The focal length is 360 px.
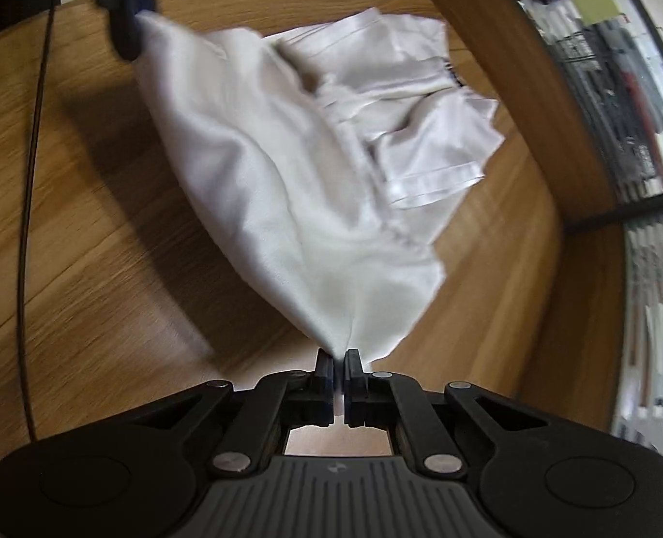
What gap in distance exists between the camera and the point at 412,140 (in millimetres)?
294

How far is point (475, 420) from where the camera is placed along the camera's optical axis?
0.07 meters

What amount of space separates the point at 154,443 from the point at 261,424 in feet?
0.07

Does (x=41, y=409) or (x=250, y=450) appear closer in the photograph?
(x=250, y=450)

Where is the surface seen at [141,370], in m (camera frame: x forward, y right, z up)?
(0.168, -0.100, -0.053)

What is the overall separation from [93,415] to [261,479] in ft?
0.50

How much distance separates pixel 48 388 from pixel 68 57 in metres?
0.20

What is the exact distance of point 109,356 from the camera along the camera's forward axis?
159 millimetres

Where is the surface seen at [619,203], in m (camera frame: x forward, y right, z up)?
(0.518, 0.537, 0.126)

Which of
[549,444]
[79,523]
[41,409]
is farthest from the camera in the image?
[41,409]

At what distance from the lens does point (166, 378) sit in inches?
6.92

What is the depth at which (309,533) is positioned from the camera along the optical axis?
40 millimetres

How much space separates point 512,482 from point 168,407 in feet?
0.24

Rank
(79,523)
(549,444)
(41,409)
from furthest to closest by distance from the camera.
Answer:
(41,409)
(549,444)
(79,523)

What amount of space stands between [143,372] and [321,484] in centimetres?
15.5

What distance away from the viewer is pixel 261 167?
148mm

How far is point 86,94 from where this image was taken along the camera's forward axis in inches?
6.70

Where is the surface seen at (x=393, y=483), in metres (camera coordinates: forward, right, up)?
(0.051, 0.010, -0.034)

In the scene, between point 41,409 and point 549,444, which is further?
point 41,409

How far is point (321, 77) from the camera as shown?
0.26 metres

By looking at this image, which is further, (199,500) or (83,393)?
(83,393)

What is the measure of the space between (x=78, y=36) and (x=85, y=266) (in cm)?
16.2

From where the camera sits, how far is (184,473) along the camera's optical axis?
0.05 metres
